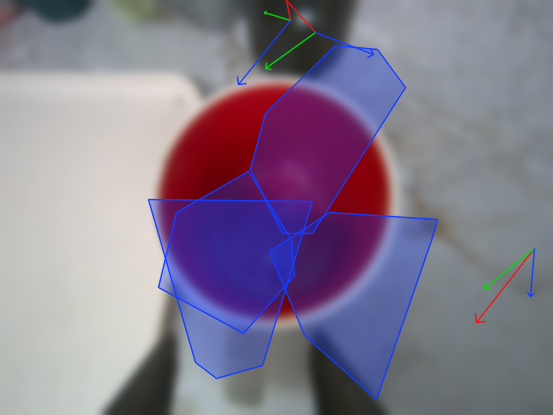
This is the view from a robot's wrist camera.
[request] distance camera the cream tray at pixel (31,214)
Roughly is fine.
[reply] Looks like 162 millimetres.
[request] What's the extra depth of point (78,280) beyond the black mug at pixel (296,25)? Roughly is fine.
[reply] About 31 millimetres further away.
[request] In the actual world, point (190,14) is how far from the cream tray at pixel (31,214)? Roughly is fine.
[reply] Estimated: 189 millimetres.
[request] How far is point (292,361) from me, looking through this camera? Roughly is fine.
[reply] The depth is 142 millimetres.
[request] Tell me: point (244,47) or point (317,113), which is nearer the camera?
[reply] That's point (317,113).
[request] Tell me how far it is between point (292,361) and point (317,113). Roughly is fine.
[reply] About 124 millimetres, straight-line.
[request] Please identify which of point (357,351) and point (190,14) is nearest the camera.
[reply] Pretty sure it's point (357,351).
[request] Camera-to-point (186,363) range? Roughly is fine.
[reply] I'd say 140 millimetres.
